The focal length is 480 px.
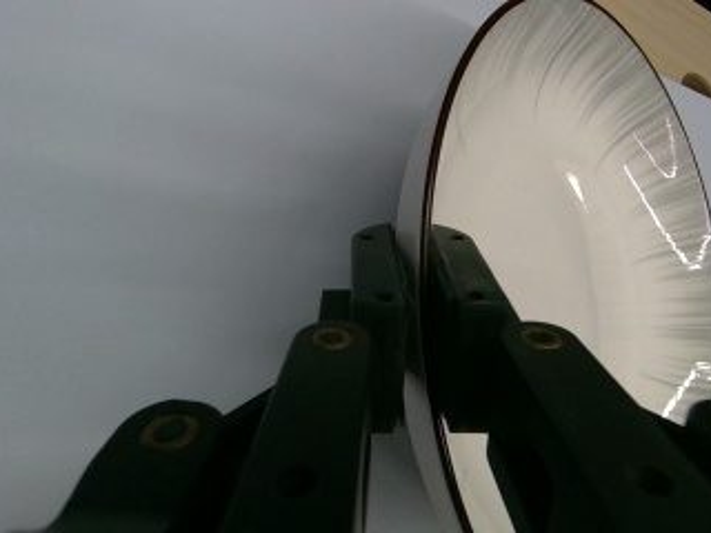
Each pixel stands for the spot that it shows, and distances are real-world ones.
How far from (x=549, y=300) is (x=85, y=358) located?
160mm

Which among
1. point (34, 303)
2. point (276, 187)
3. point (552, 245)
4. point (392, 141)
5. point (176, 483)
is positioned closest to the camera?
point (176, 483)

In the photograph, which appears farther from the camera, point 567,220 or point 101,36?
point 567,220

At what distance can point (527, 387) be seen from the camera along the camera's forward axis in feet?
0.22

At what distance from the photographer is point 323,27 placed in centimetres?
15.8

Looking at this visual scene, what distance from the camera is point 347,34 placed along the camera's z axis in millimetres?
162

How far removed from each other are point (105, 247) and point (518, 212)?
144mm

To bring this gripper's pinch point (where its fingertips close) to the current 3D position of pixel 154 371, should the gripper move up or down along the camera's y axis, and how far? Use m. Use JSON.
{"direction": "down", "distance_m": 0.024}

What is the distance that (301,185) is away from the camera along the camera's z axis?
0.477 ft

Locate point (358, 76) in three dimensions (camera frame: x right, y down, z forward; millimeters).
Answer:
(1, -64, 161)

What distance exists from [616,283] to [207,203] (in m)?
0.17

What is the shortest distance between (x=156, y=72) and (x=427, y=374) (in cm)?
10.8

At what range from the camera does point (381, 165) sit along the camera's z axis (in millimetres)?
159

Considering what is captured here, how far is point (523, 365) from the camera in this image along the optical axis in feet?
0.23

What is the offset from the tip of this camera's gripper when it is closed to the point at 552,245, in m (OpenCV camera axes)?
(0.066, -0.011, 0.084)

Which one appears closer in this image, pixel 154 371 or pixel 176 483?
pixel 176 483

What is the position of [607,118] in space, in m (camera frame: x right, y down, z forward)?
(0.104, -0.061, 0.193)

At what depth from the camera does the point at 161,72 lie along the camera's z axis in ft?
0.44

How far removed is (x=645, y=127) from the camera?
19.5 centimetres

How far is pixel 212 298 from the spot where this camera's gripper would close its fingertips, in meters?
0.06

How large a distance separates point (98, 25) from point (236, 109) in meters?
0.04

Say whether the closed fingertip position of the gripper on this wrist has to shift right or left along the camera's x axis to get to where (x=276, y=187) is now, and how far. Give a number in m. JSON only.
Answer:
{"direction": "left", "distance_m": 0.037}

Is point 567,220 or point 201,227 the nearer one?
point 201,227

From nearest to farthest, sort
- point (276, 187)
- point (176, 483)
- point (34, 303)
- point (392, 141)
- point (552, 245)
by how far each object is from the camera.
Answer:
1. point (176, 483)
2. point (34, 303)
3. point (276, 187)
4. point (392, 141)
5. point (552, 245)

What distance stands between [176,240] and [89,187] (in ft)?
0.08

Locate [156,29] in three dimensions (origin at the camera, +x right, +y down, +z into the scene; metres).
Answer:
(-0.055, -0.065, 0.135)

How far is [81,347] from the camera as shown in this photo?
4.50 inches
